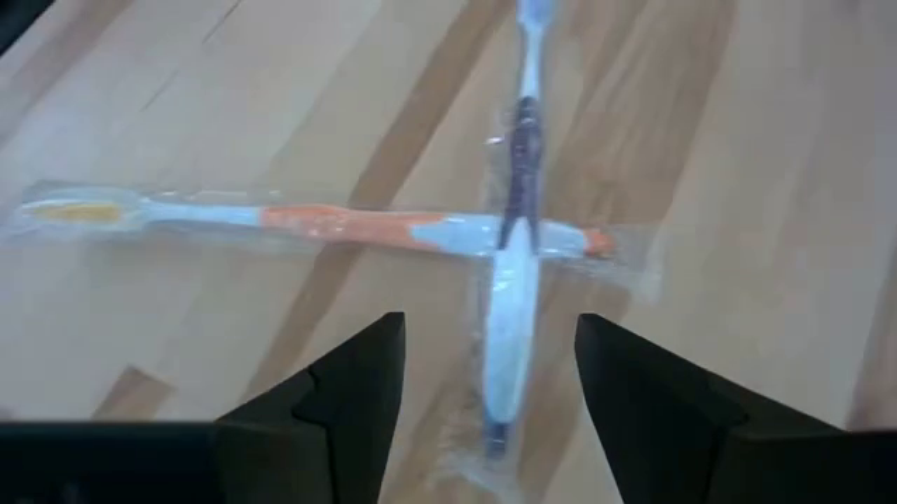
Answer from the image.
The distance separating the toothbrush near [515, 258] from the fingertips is 4 centimeters.
